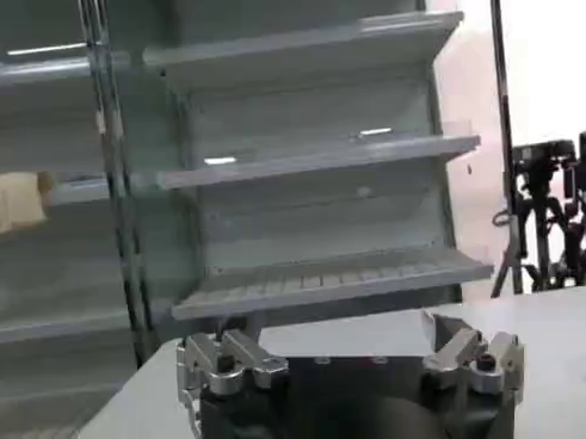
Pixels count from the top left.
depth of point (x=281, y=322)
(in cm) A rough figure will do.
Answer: Approx. 142 cm.
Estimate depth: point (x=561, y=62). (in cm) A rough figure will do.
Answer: Approx. 157 cm.
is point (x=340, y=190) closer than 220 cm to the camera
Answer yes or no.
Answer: Yes.
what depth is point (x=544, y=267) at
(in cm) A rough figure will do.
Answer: Approx. 115 cm.
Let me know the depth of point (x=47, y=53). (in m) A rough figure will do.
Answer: Approx. 1.45 m.
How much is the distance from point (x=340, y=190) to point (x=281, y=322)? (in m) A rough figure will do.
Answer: Approx. 0.53 m.
